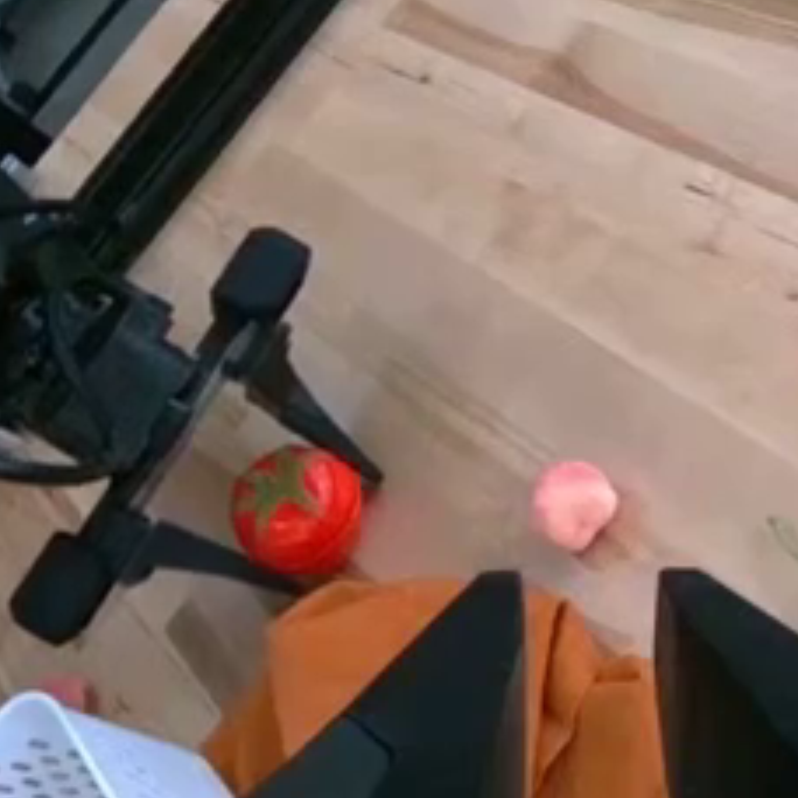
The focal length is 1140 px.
> If the arm swaps the places of the pink toy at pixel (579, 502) and the red tomato at pixel (299, 491), which way does the red tomato at pixel (299, 491) travel in the image, left or right?
Right
> After exchanging the two side halves of this picture, would the left half contain the pink toy?
Yes
